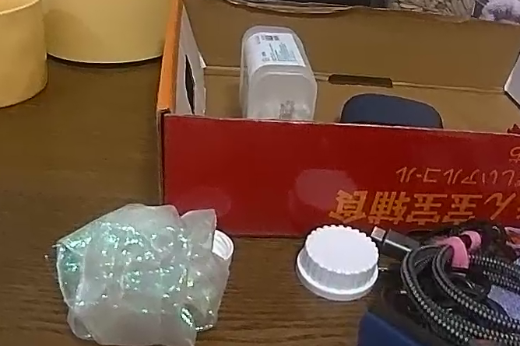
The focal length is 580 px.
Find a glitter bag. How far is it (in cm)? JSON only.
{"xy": [143, 274], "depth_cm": 20.7}
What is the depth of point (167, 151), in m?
0.275
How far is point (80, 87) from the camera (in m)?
0.472
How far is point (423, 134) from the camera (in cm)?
26.3
